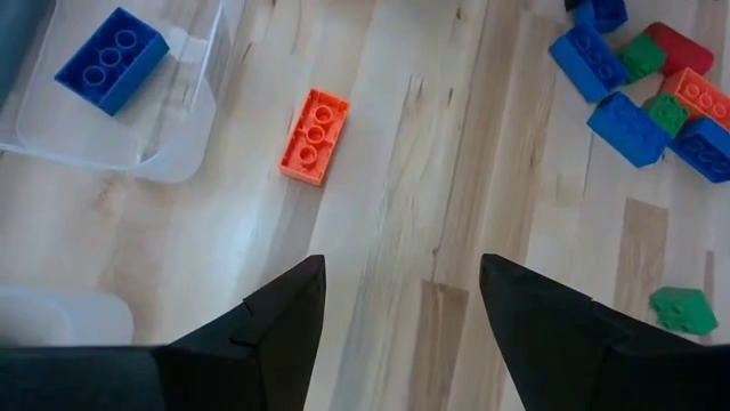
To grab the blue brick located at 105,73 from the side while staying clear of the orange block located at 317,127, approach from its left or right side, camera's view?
left
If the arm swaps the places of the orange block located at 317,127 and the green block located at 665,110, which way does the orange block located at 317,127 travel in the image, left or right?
right
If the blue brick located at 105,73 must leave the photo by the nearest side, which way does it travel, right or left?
left
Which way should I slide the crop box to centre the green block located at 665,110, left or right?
right
